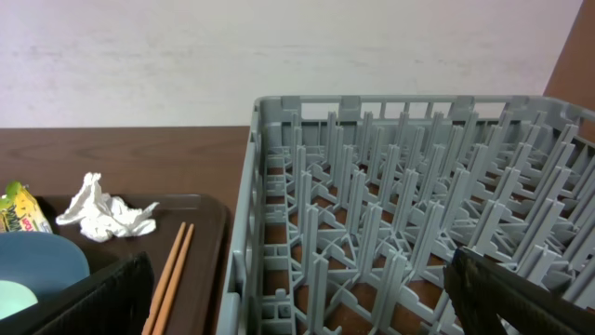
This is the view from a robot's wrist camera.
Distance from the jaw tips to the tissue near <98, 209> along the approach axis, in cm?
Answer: 20.2cm
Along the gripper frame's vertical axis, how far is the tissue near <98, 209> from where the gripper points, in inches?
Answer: down 4.2in
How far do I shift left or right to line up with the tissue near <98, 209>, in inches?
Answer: left 8.4in
